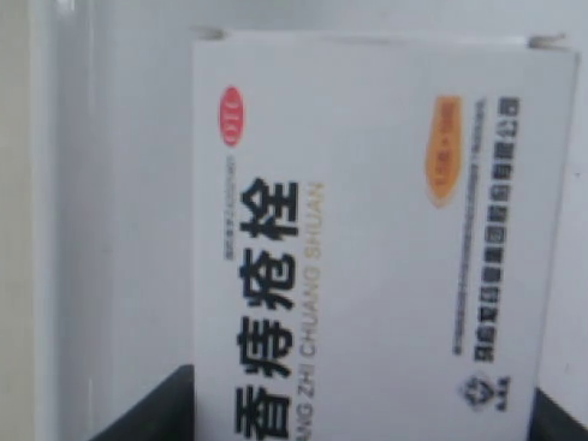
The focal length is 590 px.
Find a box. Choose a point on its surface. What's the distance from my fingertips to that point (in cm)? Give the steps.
Where the fingertips would meet: pixel (357, 409), depth ≈ 12.0 cm
Box: pixel (379, 173), depth ≈ 9.1 cm
Forward = object depth - fingertip depth = 9.1 - 12.0 = -2.9 cm
Right of the fingertips ≈ 0.3 cm
Down from the fingertips ≈ -4.4 cm
Straight-line distance = √(forward² + right² + down²) = √((-2.9)² + 0.3² + (-4.4)²) = 5.3 cm
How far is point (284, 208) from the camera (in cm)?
9.4
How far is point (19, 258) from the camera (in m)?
0.187
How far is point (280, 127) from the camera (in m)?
0.092
